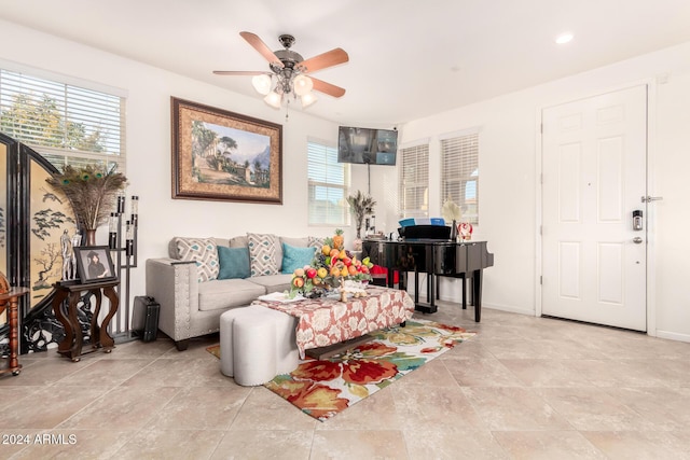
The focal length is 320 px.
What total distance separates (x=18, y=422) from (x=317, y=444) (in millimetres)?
1644

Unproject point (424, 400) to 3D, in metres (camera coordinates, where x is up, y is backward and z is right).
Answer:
(-1.06, -2.00, 0.49)

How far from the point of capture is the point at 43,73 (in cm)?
286

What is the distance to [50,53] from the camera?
2.89 m

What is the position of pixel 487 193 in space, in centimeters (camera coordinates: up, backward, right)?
(50, -438, 195)

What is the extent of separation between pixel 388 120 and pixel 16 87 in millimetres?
4324

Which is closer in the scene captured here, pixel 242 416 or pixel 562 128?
pixel 242 416

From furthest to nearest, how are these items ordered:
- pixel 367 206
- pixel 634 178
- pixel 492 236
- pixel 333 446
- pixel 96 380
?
pixel 367 206 → pixel 492 236 → pixel 634 178 → pixel 96 380 → pixel 333 446

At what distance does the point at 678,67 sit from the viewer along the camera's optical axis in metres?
3.07

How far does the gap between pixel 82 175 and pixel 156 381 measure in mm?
1870

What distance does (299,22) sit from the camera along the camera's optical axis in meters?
2.67

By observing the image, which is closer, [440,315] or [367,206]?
[440,315]

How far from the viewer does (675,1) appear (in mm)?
2420

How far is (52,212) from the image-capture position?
284cm

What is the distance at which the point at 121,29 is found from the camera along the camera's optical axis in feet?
9.16

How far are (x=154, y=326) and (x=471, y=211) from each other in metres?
4.08

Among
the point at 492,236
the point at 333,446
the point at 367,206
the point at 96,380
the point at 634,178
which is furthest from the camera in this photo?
the point at 367,206

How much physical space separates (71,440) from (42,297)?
5.82 ft

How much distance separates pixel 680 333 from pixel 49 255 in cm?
585

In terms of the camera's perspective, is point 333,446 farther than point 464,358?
No

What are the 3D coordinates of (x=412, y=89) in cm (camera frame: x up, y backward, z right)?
(176, -404, 85)

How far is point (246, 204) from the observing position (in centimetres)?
430

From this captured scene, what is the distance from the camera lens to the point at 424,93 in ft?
13.6
